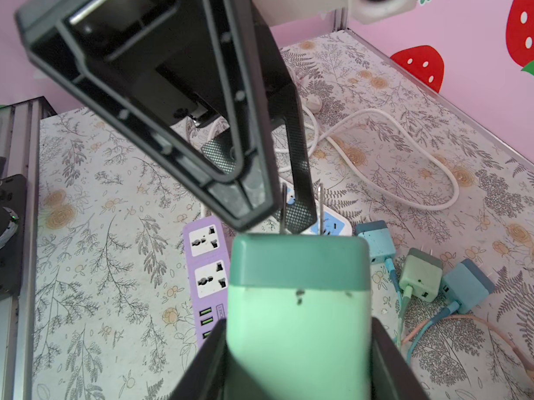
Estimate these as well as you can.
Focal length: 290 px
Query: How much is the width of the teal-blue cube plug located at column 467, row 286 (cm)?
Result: Around 5.0 centimeters
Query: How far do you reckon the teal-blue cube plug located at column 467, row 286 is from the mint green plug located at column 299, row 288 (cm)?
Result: Around 33.8 centimeters
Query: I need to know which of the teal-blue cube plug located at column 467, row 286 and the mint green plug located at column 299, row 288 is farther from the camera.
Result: The teal-blue cube plug
